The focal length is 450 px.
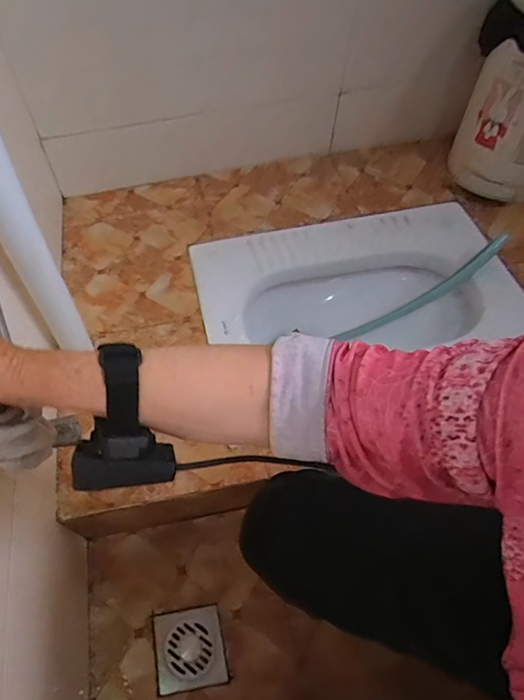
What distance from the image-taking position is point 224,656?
645 millimetres

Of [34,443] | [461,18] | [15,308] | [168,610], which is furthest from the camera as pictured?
[461,18]

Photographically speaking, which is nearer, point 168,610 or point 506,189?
point 168,610

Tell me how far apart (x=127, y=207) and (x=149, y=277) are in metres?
0.215

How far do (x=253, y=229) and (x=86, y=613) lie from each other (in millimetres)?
767

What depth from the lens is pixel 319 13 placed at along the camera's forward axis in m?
0.752

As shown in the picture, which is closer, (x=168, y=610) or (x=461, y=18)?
(x=168, y=610)

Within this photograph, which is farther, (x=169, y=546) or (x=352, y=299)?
(x=352, y=299)

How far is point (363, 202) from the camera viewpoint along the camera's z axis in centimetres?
96.3

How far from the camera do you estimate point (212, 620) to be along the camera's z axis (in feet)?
2.189

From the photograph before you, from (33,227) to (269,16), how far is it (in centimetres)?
58.6

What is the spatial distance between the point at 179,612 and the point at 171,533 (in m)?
0.116

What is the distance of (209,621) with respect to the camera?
0.667m

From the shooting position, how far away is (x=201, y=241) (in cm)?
91.1

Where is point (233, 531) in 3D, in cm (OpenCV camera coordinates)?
(-5.0, 30.0, 73.0)

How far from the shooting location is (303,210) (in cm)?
95.2

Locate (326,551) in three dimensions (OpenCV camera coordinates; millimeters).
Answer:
(67, 216, 489)

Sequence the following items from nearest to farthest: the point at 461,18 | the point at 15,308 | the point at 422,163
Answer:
the point at 15,308 < the point at 461,18 < the point at 422,163

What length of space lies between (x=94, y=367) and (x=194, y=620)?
0.556m

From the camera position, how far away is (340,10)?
739 millimetres

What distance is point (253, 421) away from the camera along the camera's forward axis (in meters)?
0.306

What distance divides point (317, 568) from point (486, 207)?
763mm

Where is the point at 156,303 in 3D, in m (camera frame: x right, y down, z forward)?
(-0.197, -0.084, 0.812)
